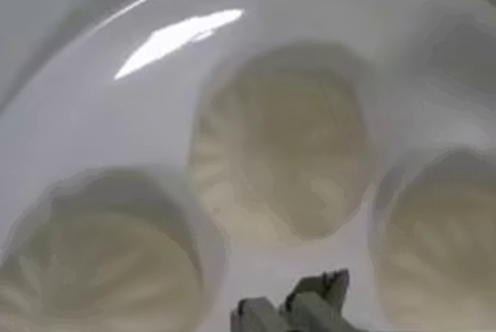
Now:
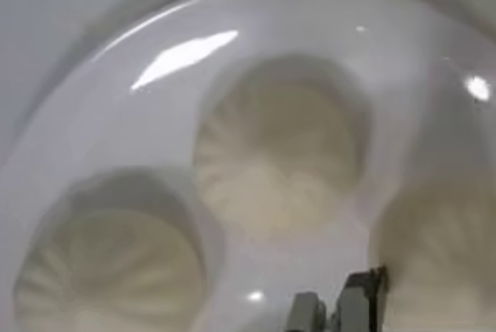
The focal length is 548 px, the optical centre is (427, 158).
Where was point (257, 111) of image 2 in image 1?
[260, 103]
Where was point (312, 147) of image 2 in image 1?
[322, 144]
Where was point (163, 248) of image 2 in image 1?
[155, 258]
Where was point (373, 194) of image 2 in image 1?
[388, 195]
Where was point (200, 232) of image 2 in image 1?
[196, 238]
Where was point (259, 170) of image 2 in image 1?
[262, 170]
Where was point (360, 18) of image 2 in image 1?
out of view
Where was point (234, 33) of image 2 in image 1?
[238, 12]
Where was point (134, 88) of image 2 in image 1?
[121, 77]
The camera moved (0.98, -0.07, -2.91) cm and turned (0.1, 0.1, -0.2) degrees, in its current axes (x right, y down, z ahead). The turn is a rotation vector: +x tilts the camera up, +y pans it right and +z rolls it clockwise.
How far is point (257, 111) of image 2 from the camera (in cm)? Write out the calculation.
Match in image 1: (260, 103)
Lens distortion: small
With the camera's turn undone = (260, 103) rotated by (-0.1, -0.1, 0.2) degrees = (259, 103)
Disparity in y = 103 - 111 = -8 px, too small to triangulate
Estimated depth ~ 25.6 cm
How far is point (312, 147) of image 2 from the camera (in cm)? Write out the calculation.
Match in image 1: (322, 144)
Lens distortion: small
With the camera's turn undone = (322, 144) rotated by (-0.1, -0.1, 0.2) degrees = (321, 145)
Disparity in x = 321 - 312 = 9 px, too small to triangulate
Estimated depth ~ 25.0 cm
